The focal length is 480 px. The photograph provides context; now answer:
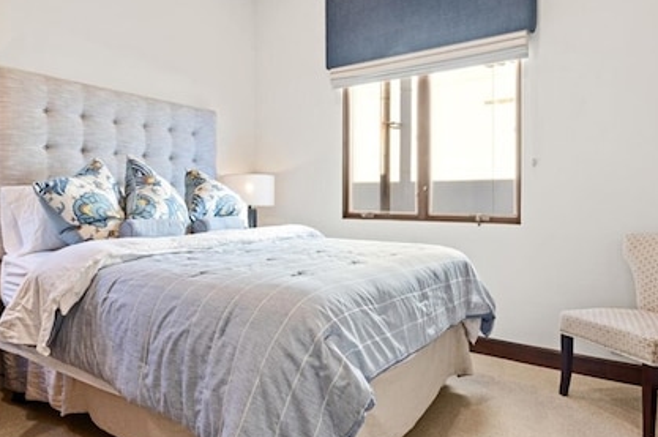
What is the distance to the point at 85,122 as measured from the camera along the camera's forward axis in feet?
9.14

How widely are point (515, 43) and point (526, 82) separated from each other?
0.26 m

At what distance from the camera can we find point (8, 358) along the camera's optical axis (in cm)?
228

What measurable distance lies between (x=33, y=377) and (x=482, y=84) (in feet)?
10.9

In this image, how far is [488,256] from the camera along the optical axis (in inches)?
136

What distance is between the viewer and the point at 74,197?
2301 millimetres

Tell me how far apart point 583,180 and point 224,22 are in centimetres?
302

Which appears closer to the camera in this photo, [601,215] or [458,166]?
[601,215]

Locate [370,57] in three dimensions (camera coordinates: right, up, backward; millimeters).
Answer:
(309, 1268, -3753)

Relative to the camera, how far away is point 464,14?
3341 mm

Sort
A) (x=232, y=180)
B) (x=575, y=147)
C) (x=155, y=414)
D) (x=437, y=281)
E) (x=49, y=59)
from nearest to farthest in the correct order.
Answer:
(x=155, y=414) → (x=437, y=281) → (x=49, y=59) → (x=575, y=147) → (x=232, y=180)

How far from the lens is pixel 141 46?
327cm

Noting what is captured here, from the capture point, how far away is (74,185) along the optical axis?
2344 millimetres

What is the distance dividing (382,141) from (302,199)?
86cm

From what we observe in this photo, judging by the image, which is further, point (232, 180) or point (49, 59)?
point (232, 180)

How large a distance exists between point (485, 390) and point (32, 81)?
10.0ft

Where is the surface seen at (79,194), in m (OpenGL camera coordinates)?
(-1.29, 0.12, -2.33)

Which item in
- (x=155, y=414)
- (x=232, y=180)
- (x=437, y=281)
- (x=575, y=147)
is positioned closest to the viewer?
(x=155, y=414)

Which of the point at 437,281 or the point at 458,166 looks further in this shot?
the point at 458,166

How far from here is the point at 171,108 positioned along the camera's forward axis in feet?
11.2

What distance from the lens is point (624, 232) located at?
9.97ft

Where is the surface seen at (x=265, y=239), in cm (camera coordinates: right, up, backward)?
(-37, -11, -273)

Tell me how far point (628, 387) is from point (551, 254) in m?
0.80
